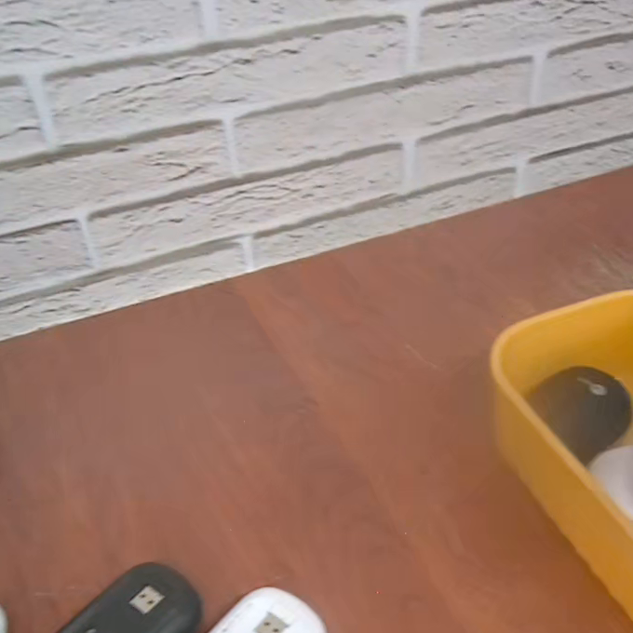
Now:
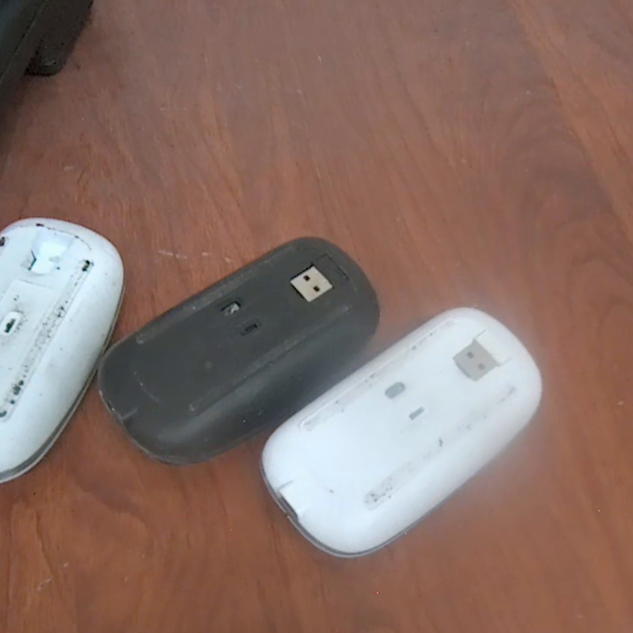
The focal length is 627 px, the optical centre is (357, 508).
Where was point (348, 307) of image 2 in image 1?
[175, 610]
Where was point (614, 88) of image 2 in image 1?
[360, 395]
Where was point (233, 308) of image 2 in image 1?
[89, 632]
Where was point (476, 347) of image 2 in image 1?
[270, 617]
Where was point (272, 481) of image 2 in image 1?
out of view
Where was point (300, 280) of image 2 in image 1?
[137, 599]
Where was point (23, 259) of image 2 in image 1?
out of view
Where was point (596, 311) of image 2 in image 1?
[365, 559]
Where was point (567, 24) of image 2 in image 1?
[322, 356]
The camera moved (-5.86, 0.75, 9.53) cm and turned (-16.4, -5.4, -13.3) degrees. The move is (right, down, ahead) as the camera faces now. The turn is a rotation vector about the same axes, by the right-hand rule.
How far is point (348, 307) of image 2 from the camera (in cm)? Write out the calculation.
In image 1: (175, 610)
Lens distortion: small, but non-square pixels can throw off triangulation
Depth ≈ 23.9 cm
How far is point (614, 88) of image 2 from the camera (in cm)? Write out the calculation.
In image 1: (360, 395)
Lens distortion: small, but non-square pixels can throw off triangulation
Depth ≈ 33.0 cm
